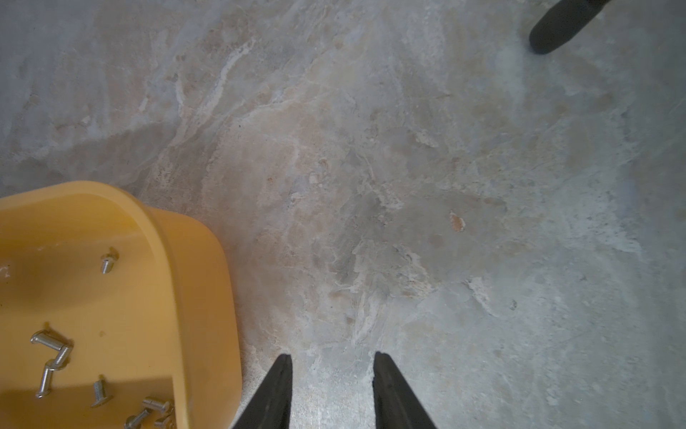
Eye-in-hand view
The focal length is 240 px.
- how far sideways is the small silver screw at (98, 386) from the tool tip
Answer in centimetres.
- left by 17.7cm
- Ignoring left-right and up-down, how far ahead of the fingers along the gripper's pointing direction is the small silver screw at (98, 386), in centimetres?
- about 4.7cm
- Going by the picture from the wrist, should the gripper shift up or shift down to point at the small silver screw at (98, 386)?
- down
